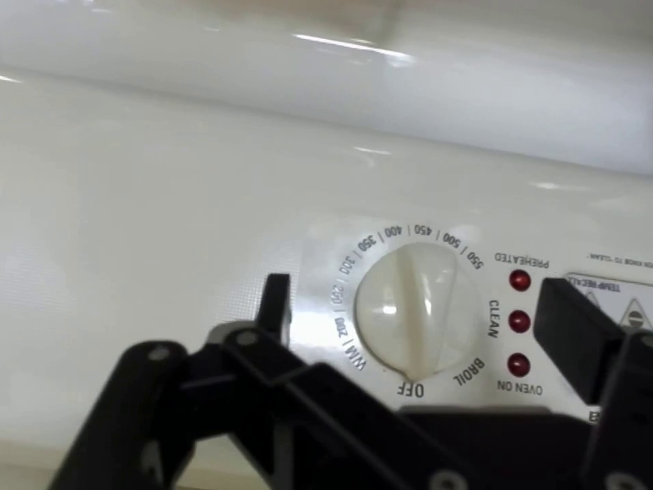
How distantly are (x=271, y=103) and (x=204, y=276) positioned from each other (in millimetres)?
162

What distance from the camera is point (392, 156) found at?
0.233 metres

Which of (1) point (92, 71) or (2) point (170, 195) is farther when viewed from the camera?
(1) point (92, 71)

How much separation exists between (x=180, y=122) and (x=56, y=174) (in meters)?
0.057

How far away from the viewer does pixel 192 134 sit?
0.226 meters

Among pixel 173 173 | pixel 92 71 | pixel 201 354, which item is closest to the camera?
pixel 201 354

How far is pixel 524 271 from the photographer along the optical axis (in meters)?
0.220

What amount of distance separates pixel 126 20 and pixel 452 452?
34.7 cm

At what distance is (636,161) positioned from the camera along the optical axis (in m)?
0.346

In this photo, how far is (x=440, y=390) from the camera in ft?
0.659

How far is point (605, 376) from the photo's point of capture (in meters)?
0.126

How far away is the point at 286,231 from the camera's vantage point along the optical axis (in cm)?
21.6

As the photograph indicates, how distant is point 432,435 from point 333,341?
0.117m

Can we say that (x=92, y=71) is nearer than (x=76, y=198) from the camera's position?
No

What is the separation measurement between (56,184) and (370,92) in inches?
8.08

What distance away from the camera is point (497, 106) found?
0.343 meters

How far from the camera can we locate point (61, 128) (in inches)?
8.67

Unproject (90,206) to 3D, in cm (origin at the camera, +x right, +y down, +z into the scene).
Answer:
(-10.0, -1.6, 21.1)

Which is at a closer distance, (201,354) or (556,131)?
(201,354)

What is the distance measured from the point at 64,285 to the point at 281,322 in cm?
11.7

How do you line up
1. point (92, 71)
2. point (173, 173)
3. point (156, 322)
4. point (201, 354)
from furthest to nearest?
point (92, 71)
point (173, 173)
point (156, 322)
point (201, 354)

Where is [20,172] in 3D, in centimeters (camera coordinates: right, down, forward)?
(-13.1, -3.1, 21.2)

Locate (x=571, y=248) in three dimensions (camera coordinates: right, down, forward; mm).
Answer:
(110, 1, 226)
